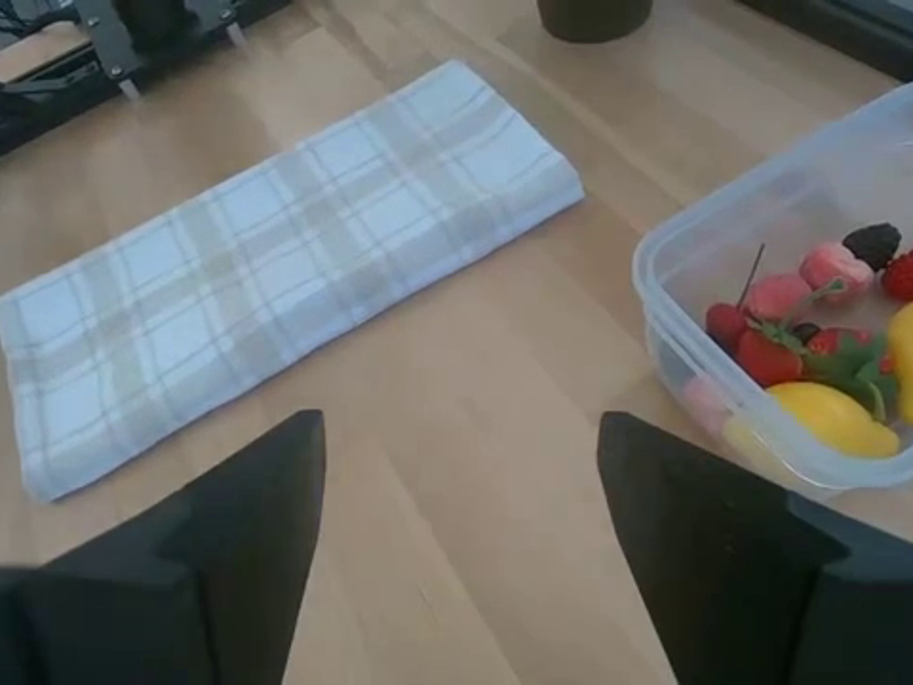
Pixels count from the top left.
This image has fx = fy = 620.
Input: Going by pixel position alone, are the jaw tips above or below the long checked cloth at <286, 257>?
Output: Below.
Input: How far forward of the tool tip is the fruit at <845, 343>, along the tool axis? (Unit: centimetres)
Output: Approx. 14.7 centimetres.
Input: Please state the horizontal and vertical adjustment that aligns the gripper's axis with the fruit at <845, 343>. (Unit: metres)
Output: 0.172 metres right and 0.036 metres down.
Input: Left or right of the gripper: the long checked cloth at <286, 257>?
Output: Left.
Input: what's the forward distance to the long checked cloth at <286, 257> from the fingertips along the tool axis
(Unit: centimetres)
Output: Approx. 27.8 centimetres.
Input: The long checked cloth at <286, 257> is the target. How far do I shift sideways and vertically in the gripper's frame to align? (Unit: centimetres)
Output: 9.2 centimetres left and 2.9 centimetres down.
